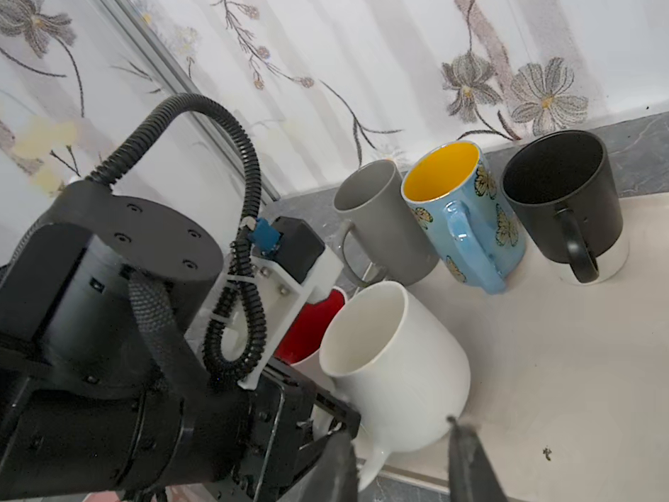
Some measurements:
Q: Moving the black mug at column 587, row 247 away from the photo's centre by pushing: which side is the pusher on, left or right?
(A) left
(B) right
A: (A) left
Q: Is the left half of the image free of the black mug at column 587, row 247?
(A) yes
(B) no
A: (A) yes
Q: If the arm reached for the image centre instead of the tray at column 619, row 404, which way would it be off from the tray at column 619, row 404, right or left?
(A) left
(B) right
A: (A) left
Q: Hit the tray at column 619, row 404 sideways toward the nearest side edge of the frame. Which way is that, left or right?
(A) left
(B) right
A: (B) right
